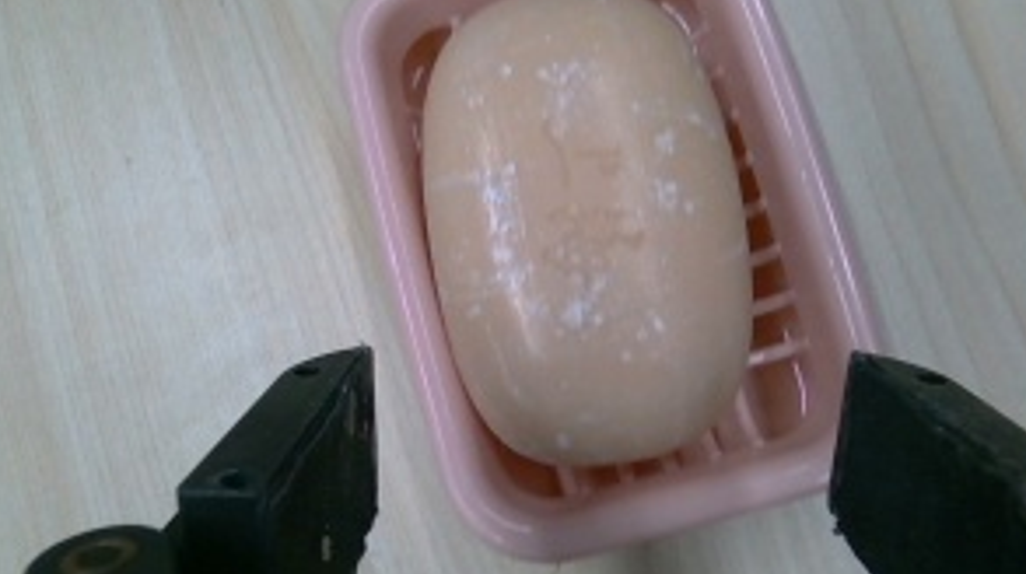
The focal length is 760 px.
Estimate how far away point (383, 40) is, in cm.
15.0
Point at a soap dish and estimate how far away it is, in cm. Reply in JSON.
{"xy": [390, 134], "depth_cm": 14.8}
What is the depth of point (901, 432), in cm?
7.7
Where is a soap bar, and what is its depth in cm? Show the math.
Position in the image: (586, 218)
Edge pixels: (433, 250), (741, 199)
Size in the image = sqrt((741 - 433)^2 + (250 - 199)^2) = 312 px
Physical size: about 5.6 cm
Depth = focal length * physical size / size in the image = 760 * 5.6 / 312 = 13.6 cm
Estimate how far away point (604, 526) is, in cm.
13.7
